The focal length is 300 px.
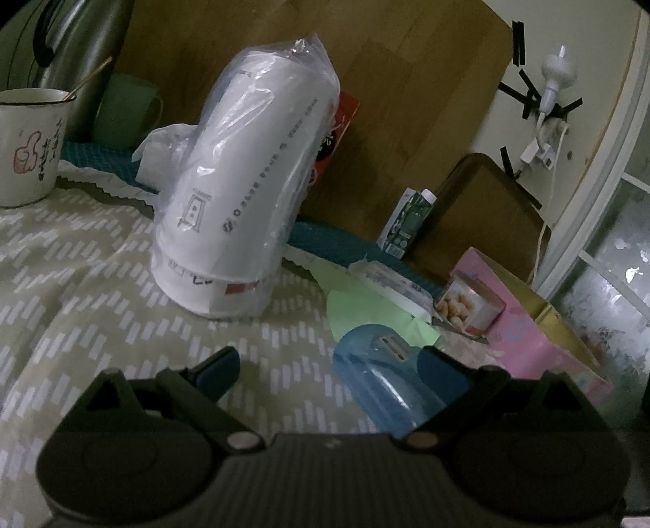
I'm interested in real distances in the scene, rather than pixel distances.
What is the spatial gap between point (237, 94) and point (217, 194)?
5.3 centimetres

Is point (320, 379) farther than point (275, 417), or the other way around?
point (320, 379)

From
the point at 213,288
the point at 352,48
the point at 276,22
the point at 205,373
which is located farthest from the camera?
the point at 352,48

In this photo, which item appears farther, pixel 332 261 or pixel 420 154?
pixel 420 154

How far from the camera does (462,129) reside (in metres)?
0.472

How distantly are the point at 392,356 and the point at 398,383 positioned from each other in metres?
0.021

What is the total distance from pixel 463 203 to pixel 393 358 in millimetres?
474

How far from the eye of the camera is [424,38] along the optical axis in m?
0.370

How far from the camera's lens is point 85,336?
0.350 feet

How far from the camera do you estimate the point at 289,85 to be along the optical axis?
0.411ft

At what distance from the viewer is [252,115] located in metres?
0.128

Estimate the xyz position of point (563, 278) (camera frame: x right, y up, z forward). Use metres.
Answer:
(0.623, -0.002, 0.640)

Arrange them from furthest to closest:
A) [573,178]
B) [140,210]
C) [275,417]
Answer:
[573,178] > [140,210] > [275,417]

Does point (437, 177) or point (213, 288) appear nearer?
point (213, 288)

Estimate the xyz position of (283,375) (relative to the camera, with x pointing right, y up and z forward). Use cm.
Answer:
(-2.7, -5.5, 16.4)

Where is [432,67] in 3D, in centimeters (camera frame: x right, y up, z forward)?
(17.0, 35.8, 40.2)

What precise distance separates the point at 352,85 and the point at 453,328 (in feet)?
1.268

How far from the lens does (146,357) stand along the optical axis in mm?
121

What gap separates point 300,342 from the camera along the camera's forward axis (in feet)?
0.645

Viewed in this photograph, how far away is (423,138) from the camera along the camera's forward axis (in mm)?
473

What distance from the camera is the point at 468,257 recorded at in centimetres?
51.9

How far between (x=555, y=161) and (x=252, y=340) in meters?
0.641

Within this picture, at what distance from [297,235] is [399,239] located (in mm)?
212
